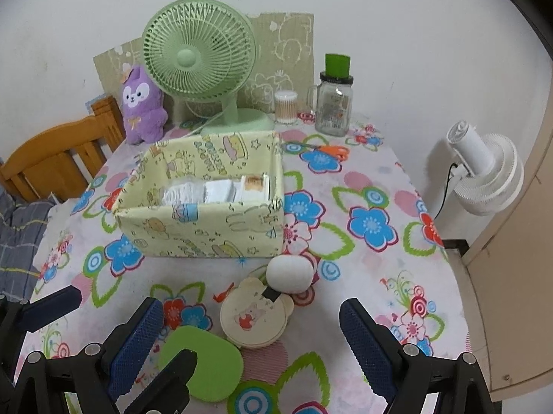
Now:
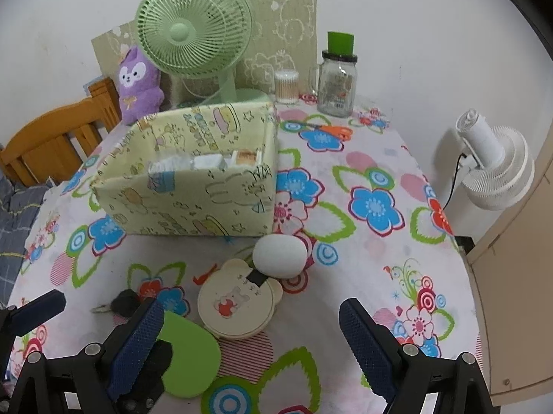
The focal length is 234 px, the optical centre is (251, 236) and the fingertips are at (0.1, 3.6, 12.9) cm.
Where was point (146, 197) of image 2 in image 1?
[169, 226]
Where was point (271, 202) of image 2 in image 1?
[281, 227]
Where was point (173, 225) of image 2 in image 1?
[192, 249]
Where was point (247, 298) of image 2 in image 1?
[264, 312]
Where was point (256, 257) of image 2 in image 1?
[269, 276]
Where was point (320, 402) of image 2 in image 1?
[330, 398]
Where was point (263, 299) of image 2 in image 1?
[277, 313]
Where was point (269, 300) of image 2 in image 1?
[283, 313]
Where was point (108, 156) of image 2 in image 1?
[126, 184]
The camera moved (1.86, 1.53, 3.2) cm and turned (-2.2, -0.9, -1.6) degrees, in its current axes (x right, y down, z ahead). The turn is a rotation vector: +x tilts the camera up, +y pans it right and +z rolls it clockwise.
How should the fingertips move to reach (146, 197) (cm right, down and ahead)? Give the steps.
Match in image 1: (169, 226)
Lens distortion: too large to triangulate
Depth by eye ≈ 21.0 cm
Right of the camera ≈ -10.3 cm
Down from the camera ≈ -3.8 cm
From the fingertips = (right, down, depth) - fingertips = (-10.3, -3.8, 21.0) - (0.1, 3.6, 12.9) = (-10.4, -7.4, 8.1) cm
Between the fingers? no
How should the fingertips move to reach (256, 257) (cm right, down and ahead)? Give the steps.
Match in image 1: (269, 276)
Lens distortion: small
With the camera's turn undone = (269, 276) rotated by (2.2, 0.9, 1.6) degrees = (272, 267)
Parallax in x = 272 - 256 = 16 px
Pixels from centre = 272 - 251 = 21 px
Depth = (focal length · move right - pixels from centre · move ahead) / parallax = (234 · 1.86 - 21 · 3.2) / 16 = (435.24 - 67.2) / 16 = 368.04 / 16 = 23.0 cm
Right of the camera = (x - centre x) · depth / focal length = (256 - 251) · 23.0 / 234 = 0.5 cm
Down from the camera = (y - centre y) · depth / focal length = (257 - 236) · 23.0 / 234 = 2.1 cm
From the fingertips = (right, down, depth) - fingertips = (0.5, 2.1, 23.0) - (0.1, 3.6, 12.9) = (0.4, -1.5, 10.1) cm
Between the fingers? no
